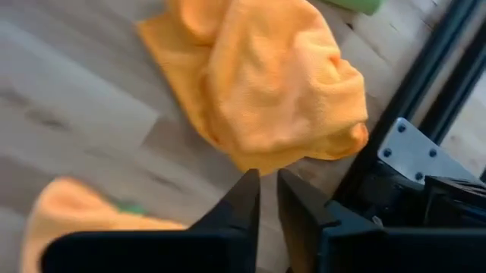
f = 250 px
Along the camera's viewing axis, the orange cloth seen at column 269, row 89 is 200 millimetres out.
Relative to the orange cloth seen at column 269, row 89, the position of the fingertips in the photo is lower.
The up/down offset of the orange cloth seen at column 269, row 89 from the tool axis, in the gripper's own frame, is 21 millimetres up.
